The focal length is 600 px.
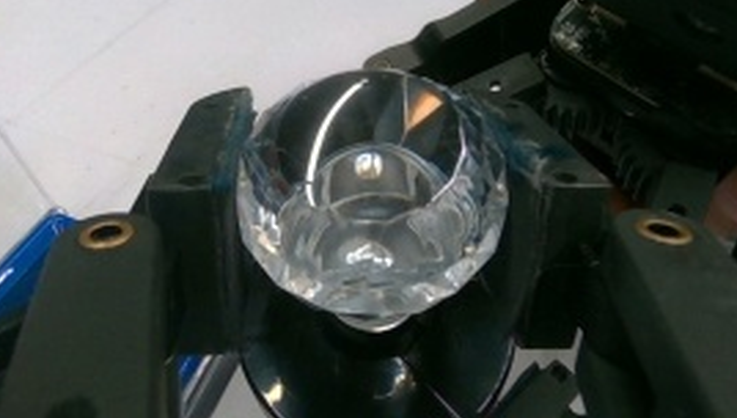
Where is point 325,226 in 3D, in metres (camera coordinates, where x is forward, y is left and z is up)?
(0.089, 0.006, -0.003)

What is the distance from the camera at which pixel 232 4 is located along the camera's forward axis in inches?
15.51

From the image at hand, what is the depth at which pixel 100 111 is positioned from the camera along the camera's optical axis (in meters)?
0.30

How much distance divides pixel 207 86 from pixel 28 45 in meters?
0.11

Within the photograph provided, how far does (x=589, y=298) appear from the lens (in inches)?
3.39

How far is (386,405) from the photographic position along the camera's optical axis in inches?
3.98

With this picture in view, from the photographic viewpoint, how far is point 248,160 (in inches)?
3.71

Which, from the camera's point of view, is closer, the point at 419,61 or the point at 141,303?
the point at 141,303

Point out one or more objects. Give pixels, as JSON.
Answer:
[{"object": "faceted clear knob", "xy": [372, 191]}]

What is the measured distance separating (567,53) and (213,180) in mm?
93

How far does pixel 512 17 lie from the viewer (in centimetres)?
15.0

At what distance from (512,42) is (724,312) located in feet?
0.34

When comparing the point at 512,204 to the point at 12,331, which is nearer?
the point at 12,331

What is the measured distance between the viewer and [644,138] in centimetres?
13.5

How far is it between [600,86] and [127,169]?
0.21 m

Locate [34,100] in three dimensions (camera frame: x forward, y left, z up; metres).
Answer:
(0.295, 0.174, 0.056)

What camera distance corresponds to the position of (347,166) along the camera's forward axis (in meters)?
0.09

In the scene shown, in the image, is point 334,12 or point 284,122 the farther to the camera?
point 334,12
